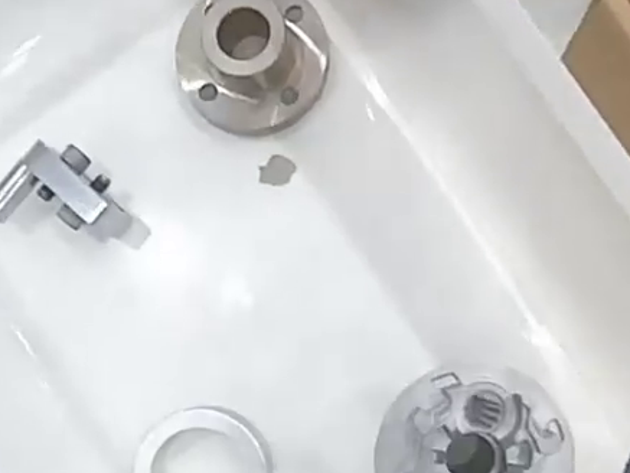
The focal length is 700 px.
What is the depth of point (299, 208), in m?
0.262
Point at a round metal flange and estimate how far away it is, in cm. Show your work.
Position in the image: (255, 43)
Edges: (176, 56), (329, 56)
Span in the image = 329 − 176 = 153 px
Real span ≈ 5.6 cm
Distance from the camera = focal length × real span / span in the image = 700 × 5.6 / 153 = 25.6 cm
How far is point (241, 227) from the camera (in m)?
0.263
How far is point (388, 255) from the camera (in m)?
0.260
